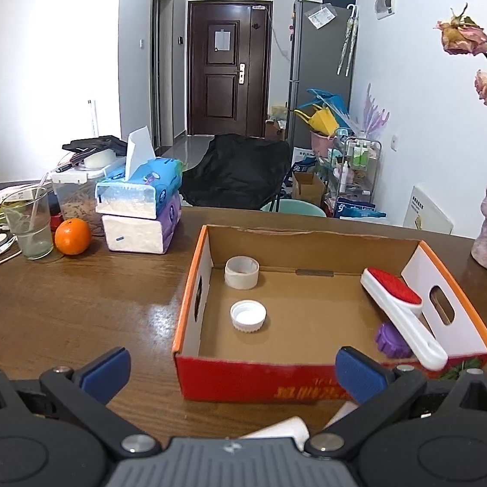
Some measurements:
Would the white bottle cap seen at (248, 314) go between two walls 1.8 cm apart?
no

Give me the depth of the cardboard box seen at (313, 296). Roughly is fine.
about 43 cm

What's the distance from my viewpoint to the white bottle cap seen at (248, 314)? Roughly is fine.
about 37 cm

